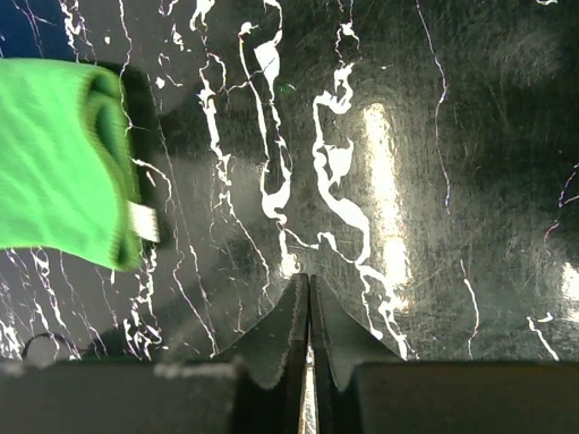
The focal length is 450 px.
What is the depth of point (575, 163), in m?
0.17
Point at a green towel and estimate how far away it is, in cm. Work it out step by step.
Location: (41, 173)
Endpoints: (43, 60), (43, 245)
Apparent size = 245 - 60 = 185 px
Physical size ≈ 12.9 cm
Depth = focal length · physical size / apparent size = 450 · 12.9 / 185 = 31.4 cm
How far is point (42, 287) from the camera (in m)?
0.42
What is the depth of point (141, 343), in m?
0.37
